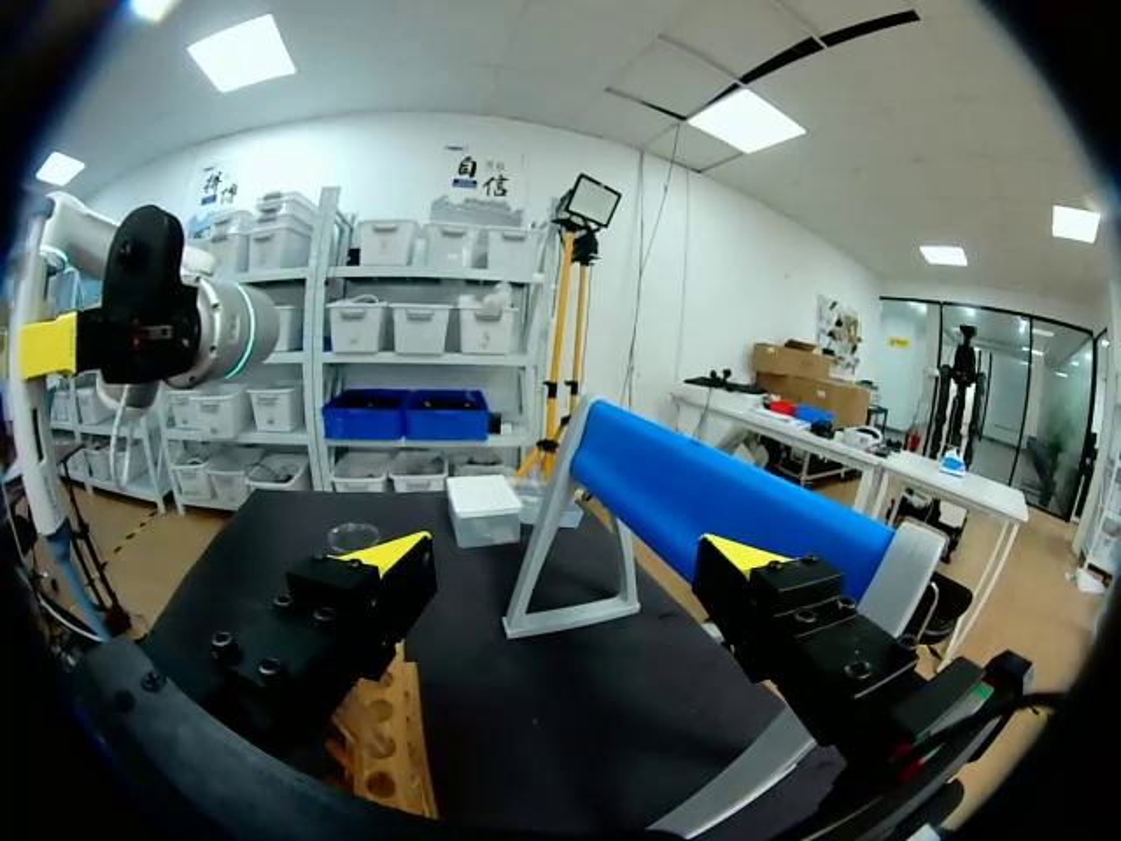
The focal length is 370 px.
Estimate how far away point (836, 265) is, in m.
3.387
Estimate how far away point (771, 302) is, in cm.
305.9
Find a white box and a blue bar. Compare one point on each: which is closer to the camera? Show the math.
White box: at (484, 510), depth: about 52.4 cm
Blue bar: at (736, 501), depth: about 16.1 cm
Comparison: 16.1 < 52.4
Closer: blue bar
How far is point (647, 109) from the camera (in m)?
1.751
